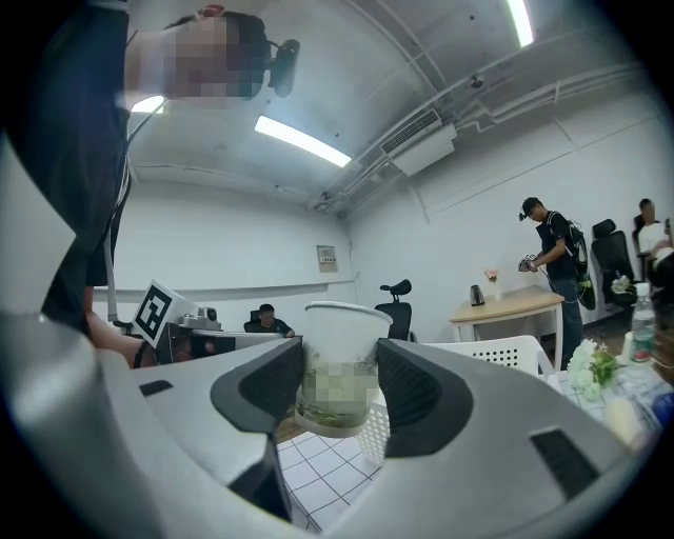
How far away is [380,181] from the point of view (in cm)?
288.2

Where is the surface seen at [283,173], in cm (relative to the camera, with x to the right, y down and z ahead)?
(-94.8, -159.9, 242.3)

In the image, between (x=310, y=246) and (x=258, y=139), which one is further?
(x=310, y=246)

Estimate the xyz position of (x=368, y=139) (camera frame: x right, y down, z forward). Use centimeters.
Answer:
(45.5, -202.7, 213.1)

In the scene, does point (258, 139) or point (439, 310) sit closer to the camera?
point (258, 139)

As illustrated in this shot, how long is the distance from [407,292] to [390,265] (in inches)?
62.63

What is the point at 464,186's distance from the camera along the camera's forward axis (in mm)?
1860

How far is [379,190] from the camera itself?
2.996 m

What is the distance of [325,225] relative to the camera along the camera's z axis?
138.26 inches

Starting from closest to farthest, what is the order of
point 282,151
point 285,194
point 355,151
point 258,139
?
point 258,139
point 282,151
point 355,151
point 285,194

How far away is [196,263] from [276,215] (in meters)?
1.584

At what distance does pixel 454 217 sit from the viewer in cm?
202.8

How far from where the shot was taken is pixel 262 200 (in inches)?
105.15

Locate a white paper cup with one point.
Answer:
[340, 362]

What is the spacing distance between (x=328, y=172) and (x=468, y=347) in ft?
9.945

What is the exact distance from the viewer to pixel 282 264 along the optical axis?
104.45 inches

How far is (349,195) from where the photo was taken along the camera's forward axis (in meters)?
3.173

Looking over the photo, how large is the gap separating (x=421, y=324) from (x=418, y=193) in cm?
224.4
